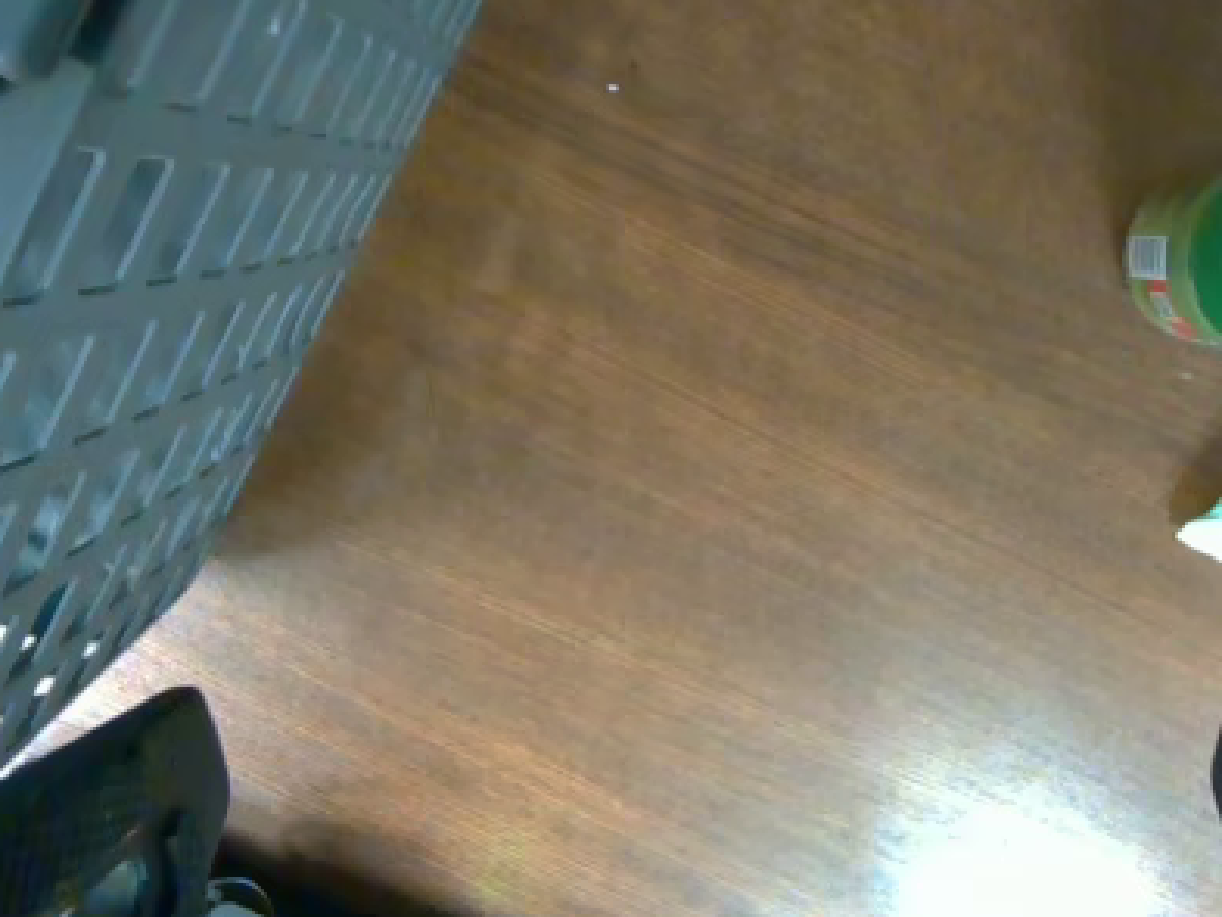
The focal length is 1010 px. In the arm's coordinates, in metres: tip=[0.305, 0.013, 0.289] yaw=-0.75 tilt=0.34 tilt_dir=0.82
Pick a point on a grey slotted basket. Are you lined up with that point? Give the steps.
Grey slotted basket: pixel (125, 219)
Going straight down, the gripper lands at: (724, 382)
Error right in the picture ≈ -0.105 m
Error up in the picture ≈ 0.051 m
Picture right, in the arm's axes = (cos(yaw), sin(yaw)) = (cos(-0.75), sin(-0.75)) = (0.732, -0.682)
Picture up, in the arm's axes = (-sin(yaw), cos(yaw)) = (0.682, 0.732)
Move = error right · picture right + error up · picture up = -0.105 · (0.732, -0.682) + 0.051 · (0.682, 0.732) = (-0.042, 0.109) m
Goal = tip + move = (0.305, 0.013) + (-0.042, 0.109) = (0.263, 0.122) m
Length of the move = √((-0.042)² + 0.109²) = 0.117 m
Lined up (within 0.02 m)? 0.117 ≥ 0.02, so no
